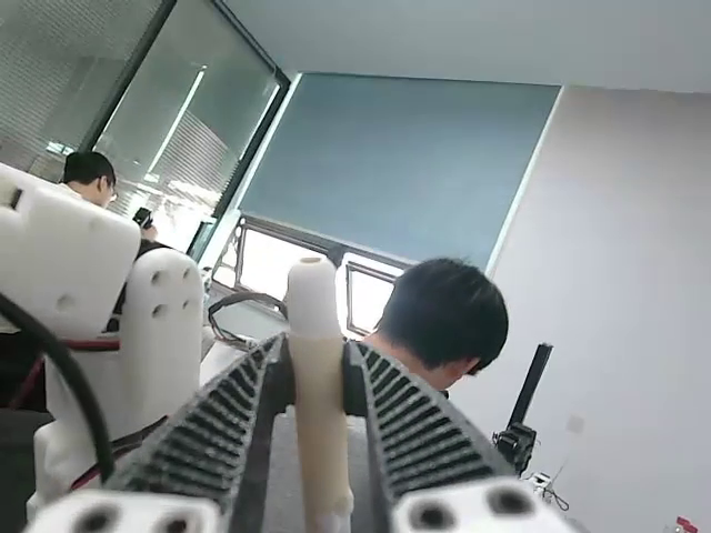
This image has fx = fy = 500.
### Depth of the spot at pixel column 336, row 167 from the viewer? I need it in feet. No need to be exact.
7 ft

### How far away does the spot at pixel column 372, row 204 sit from the point where this was shot? I need it in feet. No need to be exact.
7 ft

### Is the camera closer to the spot at pixel column 114, row 79 than to the spot at pixel column 613, row 449? (Y/N)
N

### camera to the spot at pixel column 353, row 62 distance pls
I need it in feet. No need to be exact.
8 ft

### I'd like to know the distance between the spot at pixel column 608, row 493 and the spot at pixel column 372, row 204. I need it in feet. No need to be exact.
4 ft

